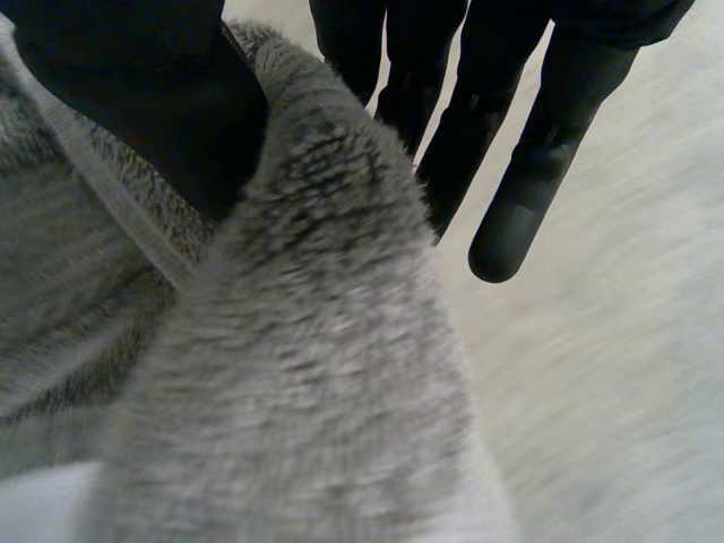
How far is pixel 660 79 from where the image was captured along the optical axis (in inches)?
20.33

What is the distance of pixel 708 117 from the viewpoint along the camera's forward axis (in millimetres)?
514

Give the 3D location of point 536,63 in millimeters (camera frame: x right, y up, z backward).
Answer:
(213, 243, -527)

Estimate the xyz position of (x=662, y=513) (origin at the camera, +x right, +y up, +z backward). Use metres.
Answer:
(0.378, -0.305, -0.549)

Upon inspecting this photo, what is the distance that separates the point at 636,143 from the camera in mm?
524

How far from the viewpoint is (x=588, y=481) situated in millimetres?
556

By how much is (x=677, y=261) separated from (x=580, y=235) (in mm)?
117

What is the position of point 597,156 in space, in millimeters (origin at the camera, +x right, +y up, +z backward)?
(286, 133, -529)

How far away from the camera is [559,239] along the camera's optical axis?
0.539 meters

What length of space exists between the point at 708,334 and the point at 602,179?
226mm

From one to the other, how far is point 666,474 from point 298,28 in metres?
0.717

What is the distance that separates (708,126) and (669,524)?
1.595 feet

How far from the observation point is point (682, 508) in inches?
21.52

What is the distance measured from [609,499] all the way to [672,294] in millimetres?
267

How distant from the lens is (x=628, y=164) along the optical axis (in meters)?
0.526

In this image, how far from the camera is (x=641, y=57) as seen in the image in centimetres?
51.7

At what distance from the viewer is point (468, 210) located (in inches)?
21.56

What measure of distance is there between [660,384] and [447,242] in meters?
0.312
